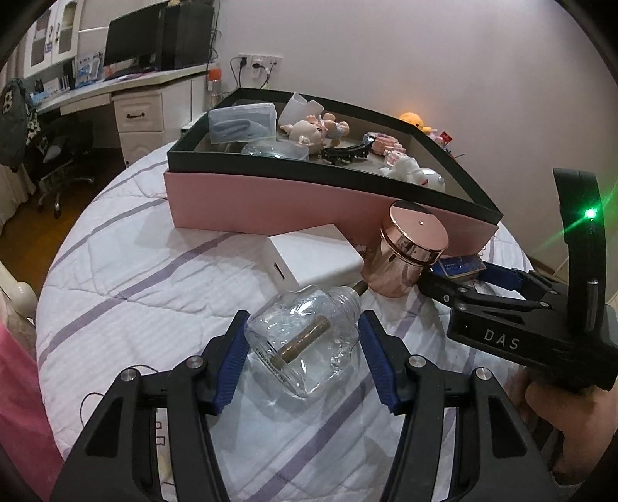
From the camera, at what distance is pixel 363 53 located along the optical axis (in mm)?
879

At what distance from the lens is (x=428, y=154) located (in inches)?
11.12

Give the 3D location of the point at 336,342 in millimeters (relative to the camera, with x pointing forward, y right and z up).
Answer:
(113, 17, -44)

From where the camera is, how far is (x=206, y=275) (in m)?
0.134

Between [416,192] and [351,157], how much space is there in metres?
0.137

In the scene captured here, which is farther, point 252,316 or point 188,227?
point 188,227

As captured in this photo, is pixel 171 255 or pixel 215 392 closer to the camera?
pixel 215 392

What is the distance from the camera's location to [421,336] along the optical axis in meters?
0.135

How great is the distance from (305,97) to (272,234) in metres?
0.242

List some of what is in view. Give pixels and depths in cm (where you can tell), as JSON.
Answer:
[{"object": "striped quilt", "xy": [135, 290], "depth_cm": 11.4}, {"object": "rose-gold jar", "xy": [406, 251], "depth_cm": 12.7}, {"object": "monitor", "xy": [131, 43]}, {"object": "white box", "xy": [313, 255], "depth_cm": 13.6}, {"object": "clear glass bottle", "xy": [305, 344]}, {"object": "pink storage box", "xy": [270, 209], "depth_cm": 15.0}]

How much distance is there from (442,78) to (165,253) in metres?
1.493

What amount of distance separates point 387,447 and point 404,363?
0.060 m

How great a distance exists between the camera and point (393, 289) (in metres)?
0.149

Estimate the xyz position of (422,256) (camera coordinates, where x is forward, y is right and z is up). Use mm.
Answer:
(125, 68, -1)

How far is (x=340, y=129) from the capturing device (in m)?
0.251

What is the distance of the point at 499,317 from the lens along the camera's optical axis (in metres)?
0.094

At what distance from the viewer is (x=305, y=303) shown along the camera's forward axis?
120mm

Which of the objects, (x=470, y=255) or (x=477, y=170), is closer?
(x=470, y=255)
